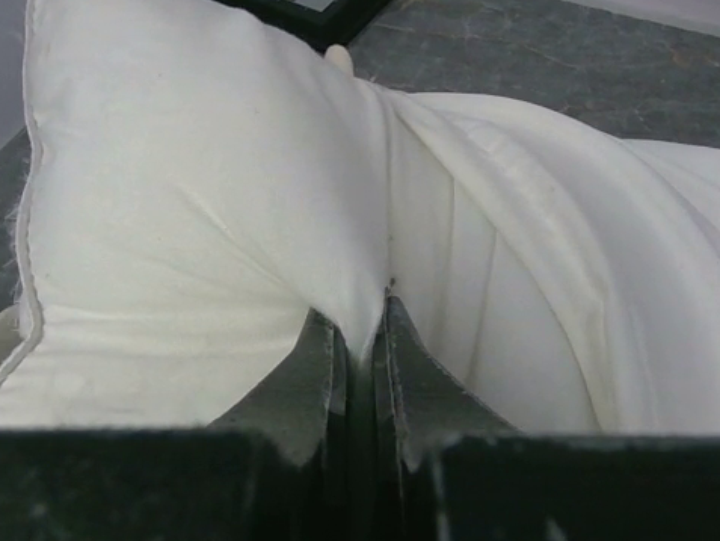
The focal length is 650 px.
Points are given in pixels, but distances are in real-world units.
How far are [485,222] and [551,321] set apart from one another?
1.25 inches

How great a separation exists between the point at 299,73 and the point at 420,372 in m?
0.10

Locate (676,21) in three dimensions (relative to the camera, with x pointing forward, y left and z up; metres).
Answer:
(0.537, -0.270, 0.211)

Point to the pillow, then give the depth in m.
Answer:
[174, 204], 0.166 m

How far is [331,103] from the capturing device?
0.17 meters

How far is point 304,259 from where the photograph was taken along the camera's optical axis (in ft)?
0.47

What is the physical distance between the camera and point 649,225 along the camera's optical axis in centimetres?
19.7

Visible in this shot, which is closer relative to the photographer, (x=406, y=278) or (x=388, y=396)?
(x=388, y=396)

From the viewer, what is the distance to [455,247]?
0.17 m

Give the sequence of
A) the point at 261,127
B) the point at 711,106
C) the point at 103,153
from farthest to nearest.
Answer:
the point at 711,106
the point at 103,153
the point at 261,127

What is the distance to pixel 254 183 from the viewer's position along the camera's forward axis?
0.507ft

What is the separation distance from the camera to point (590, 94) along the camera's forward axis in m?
0.51

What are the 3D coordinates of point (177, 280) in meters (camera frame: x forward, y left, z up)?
(0.166, 0.046, -0.002)

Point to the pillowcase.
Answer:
(717, 280)

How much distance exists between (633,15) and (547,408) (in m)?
0.50

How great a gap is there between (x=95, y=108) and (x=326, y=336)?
11.6cm

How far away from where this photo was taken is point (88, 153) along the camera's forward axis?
18.4 centimetres

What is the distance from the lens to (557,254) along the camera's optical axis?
0.585 feet
